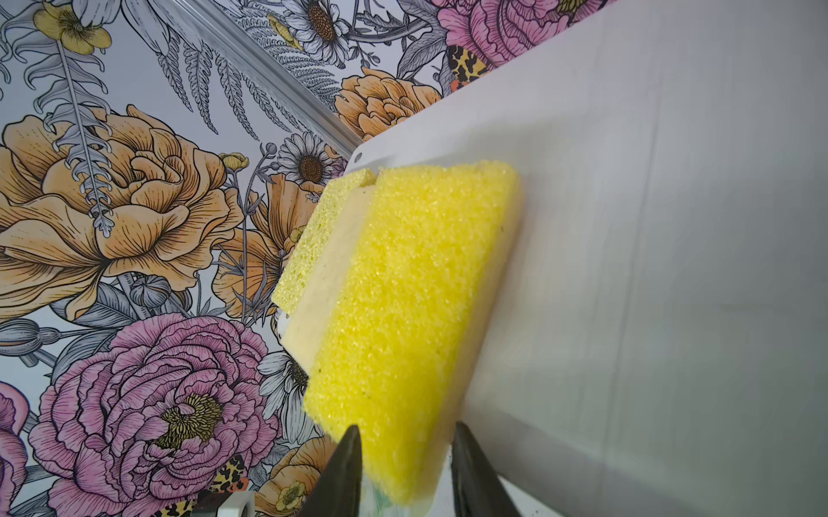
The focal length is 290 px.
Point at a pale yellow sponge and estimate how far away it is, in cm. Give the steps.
Position in the image: (289, 289)
Endpoints: (275, 304), (359, 170)
Apparent size = √((359 − 275)² + (304 − 170)²) = 158 px
Real size ≈ 12.7 cm
Depth = focal length × real size ÷ apparent size = 290 × 12.7 ÷ 158 = 23.3 cm
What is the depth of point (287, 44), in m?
0.492
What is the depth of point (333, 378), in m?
0.131
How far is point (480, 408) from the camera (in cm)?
10.4
